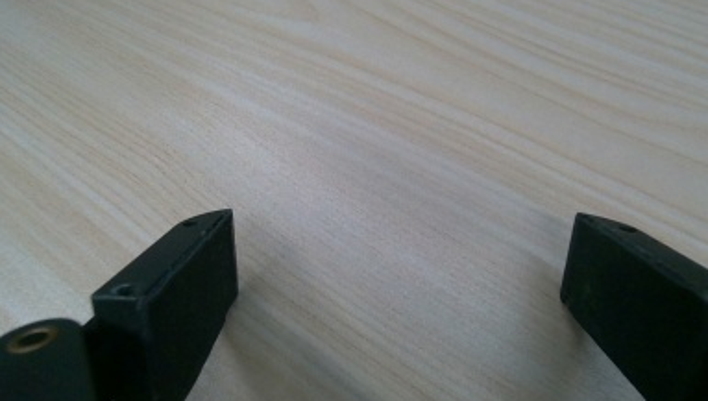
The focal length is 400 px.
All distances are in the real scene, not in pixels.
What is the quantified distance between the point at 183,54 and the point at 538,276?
14.4cm

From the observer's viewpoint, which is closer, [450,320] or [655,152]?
[450,320]

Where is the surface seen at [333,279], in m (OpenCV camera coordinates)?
(-0.006, 0.022, 0.113)

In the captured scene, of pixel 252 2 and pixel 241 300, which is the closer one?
pixel 241 300

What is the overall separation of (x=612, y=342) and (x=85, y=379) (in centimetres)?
8.6

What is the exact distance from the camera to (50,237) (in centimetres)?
11.7

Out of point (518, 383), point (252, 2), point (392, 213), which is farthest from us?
point (252, 2)

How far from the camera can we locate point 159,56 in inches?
5.93

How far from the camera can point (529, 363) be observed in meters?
0.10

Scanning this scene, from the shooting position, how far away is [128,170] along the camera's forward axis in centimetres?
12.7

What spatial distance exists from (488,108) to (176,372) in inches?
4.71

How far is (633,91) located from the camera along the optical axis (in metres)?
0.14

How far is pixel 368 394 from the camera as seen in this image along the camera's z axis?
0.329 ft

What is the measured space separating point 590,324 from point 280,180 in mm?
91

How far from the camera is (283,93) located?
5.61 inches

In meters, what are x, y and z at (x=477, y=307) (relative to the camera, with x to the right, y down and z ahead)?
(0.034, 0.029, 0.108)

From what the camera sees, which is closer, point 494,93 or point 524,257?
point 524,257

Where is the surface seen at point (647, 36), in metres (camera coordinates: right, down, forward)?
(0.113, -0.063, 0.151)

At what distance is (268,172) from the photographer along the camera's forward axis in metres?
0.13

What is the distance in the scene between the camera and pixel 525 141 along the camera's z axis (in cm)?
13.0

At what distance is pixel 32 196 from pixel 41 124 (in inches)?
1.14

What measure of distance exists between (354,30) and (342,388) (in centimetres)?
12.6

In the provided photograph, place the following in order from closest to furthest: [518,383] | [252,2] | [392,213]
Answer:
1. [518,383]
2. [392,213]
3. [252,2]
